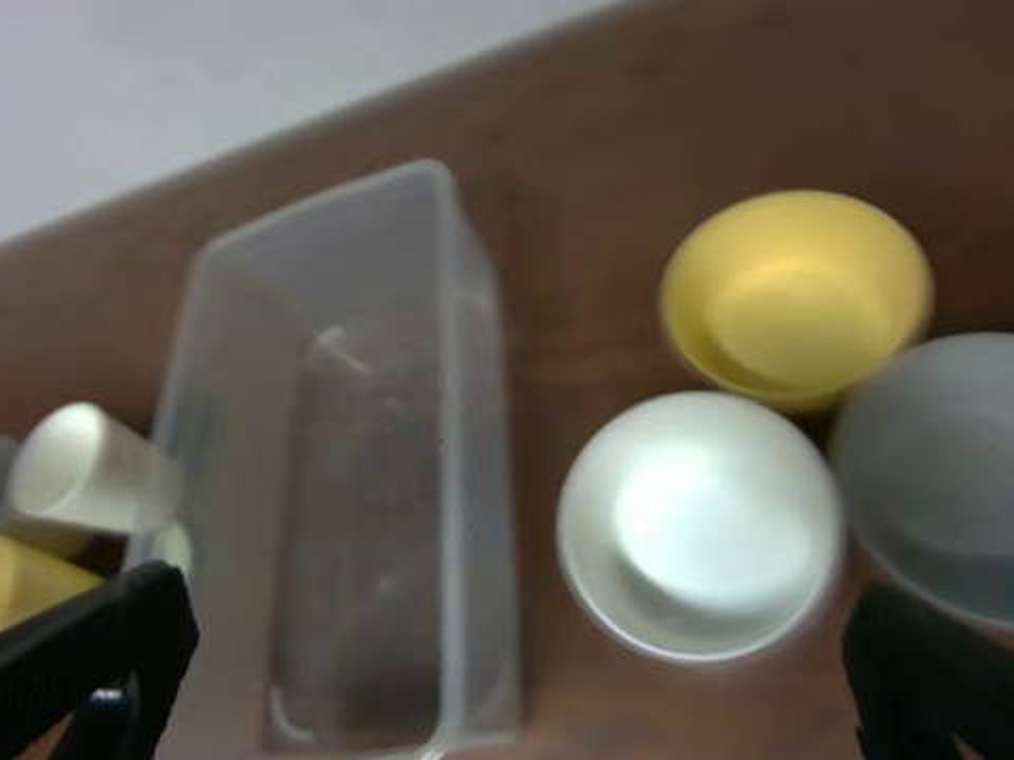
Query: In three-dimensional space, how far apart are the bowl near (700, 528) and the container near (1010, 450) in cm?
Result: The distance separating the bowl near (700, 528) and the container near (1010, 450) is roughly 13.9 cm.
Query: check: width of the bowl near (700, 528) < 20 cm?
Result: Yes.
